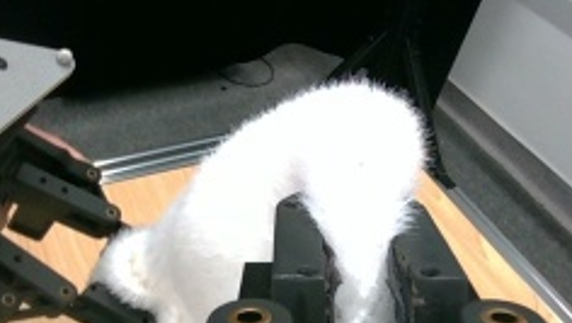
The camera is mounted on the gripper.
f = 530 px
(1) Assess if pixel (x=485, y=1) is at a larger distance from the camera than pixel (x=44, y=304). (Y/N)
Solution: Y
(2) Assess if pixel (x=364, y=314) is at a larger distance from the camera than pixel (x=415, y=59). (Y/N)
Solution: N
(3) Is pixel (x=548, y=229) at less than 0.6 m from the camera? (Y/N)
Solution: N
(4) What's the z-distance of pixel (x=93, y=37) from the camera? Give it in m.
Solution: roughly 1.42 m
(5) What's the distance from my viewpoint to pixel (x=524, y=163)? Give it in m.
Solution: roughly 1.55 m
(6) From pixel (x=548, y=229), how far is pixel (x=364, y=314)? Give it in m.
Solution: roughly 1.52 m
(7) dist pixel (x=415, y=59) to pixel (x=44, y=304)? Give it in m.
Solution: roughly 1.38 m
